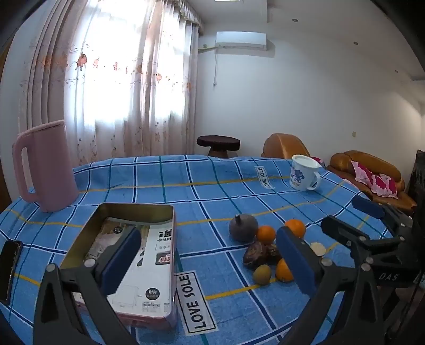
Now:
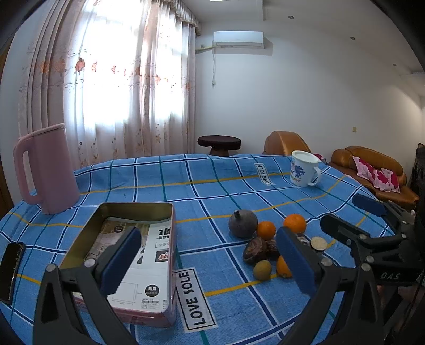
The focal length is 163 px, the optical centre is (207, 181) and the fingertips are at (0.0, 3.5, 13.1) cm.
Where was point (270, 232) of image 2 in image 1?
[270, 236]
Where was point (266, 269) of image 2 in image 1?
[266, 274]
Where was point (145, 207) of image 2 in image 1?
[145, 208]
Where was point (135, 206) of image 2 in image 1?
[135, 207]
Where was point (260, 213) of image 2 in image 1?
[260, 217]
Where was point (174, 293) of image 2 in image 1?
[175, 296]
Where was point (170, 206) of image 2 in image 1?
[171, 208]
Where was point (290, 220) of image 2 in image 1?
[290, 224]
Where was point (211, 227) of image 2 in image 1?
[211, 230]
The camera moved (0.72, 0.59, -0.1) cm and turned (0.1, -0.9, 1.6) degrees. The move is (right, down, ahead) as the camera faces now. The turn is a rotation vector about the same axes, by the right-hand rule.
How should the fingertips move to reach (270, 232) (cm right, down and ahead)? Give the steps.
Match in image 1: (270, 236)
Lens distortion: small
Without the rotation = (270, 236) rotated by (-0.1, 0.9, -1.6) degrees = (275, 235)
Parallax in x = 275 − 270 = 5 px, too small to triangulate
Depth ≈ 25.1 cm
Right of the camera ≈ 10.6 cm
Down from the camera ≈ 8.6 cm
Offset = (right, down, depth) − fingertips = (10.6, 8.6, 25.1) − (0.0, 3.5, 13.1) = (10.6, 5.1, 12.0) cm
Is that point where the fingertips would close? no
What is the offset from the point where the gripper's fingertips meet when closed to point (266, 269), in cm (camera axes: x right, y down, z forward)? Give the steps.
Match in image 1: (266, 274)
Lens distortion: too large to triangulate
Depth ≈ 18.2 cm
Right of the camera ≈ 7.7 cm
Down from the camera ≈ 11.6 cm
Offset = (right, down, depth) − fingertips = (7.7, 11.6, 18.2) − (0.0, 3.5, 13.1) = (7.7, 8.1, 5.1) cm
Is that point where the fingertips would close? no
